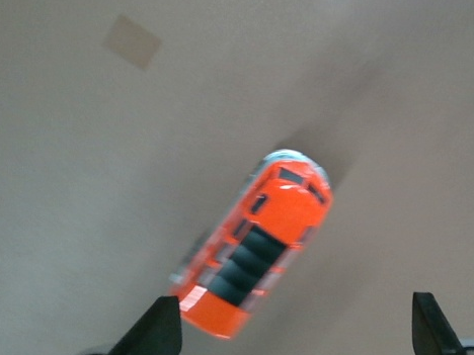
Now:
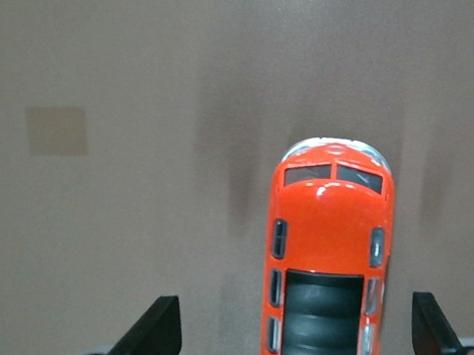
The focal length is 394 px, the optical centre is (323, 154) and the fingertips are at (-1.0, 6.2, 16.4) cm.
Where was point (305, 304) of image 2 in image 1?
[253, 245]
